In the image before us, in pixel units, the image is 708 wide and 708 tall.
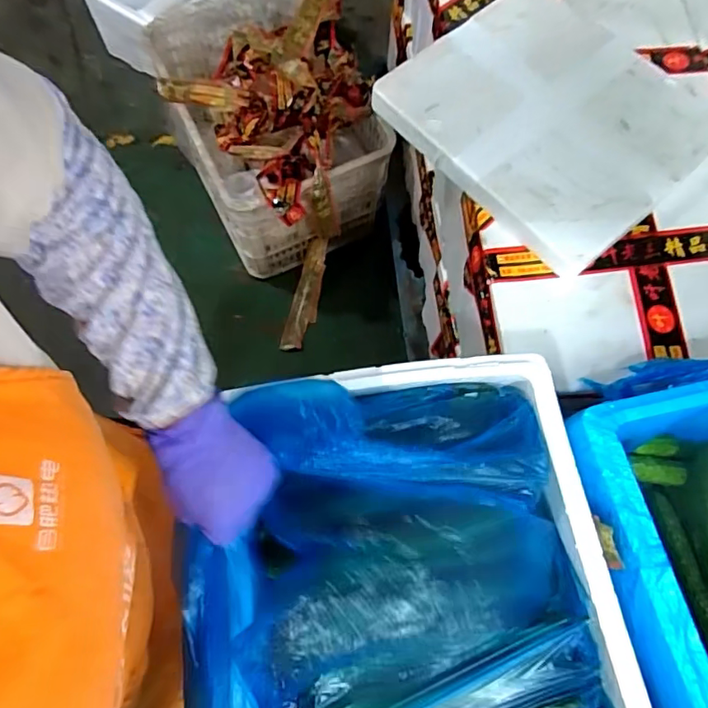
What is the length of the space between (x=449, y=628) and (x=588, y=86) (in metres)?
0.84

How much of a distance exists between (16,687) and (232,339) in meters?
1.26

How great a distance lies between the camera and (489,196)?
819 millimetres

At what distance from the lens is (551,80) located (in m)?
0.88

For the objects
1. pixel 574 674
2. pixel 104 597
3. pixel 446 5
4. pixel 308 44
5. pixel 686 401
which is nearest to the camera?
pixel 104 597

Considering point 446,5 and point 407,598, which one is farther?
point 446,5

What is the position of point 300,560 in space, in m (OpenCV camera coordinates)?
(-0.049, 0.187, 0.463)

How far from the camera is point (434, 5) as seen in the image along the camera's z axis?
1077 mm

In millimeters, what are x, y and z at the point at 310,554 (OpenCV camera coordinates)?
(-40, 181, 463)

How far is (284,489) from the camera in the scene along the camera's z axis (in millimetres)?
518

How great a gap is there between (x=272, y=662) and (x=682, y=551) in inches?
20.78

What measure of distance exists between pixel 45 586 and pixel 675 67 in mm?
1159

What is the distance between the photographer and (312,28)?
1357 mm

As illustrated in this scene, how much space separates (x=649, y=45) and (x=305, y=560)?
1.05 meters

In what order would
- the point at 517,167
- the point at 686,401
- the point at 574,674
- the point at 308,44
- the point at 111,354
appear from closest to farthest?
the point at 111,354 < the point at 574,674 < the point at 686,401 < the point at 517,167 < the point at 308,44

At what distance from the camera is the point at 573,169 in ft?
2.69

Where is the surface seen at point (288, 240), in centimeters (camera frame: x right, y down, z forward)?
(-17.3, -29.1, 138.6)

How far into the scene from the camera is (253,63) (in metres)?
1.39

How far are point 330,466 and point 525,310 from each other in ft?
1.43

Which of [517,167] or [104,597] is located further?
[517,167]

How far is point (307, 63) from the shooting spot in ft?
4.40

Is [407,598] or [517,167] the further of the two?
[517,167]

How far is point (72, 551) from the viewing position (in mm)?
216
